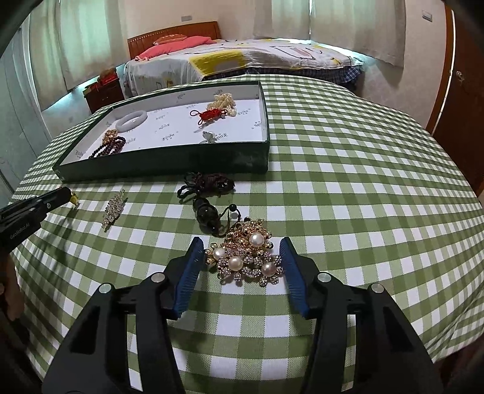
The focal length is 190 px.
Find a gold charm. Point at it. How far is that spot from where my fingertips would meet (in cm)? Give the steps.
Where the fingertips would meet: at (243, 247), depth ≈ 12.9 cm
Gold charm: at (244, 255), depth ≈ 11.9 cm
Forward = object depth − fingertip depth = 11.9 − 12.9 = -1.0 cm
Right of the fingertips ≈ 0.1 cm
Down from the fingertips ≈ 0.3 cm
Distance = √(forward² + right² + down²) = √((-1.0)² + 0.1² + 0.3²) = 1.0 cm
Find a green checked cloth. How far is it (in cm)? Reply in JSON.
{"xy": [367, 196], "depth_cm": 15.5}
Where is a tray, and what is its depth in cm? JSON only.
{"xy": [162, 155], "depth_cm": 16.6}
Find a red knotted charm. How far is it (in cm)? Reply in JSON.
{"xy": [215, 112], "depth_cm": 25.7}
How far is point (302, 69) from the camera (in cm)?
78.1
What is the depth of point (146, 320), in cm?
4.8
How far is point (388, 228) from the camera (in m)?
0.13
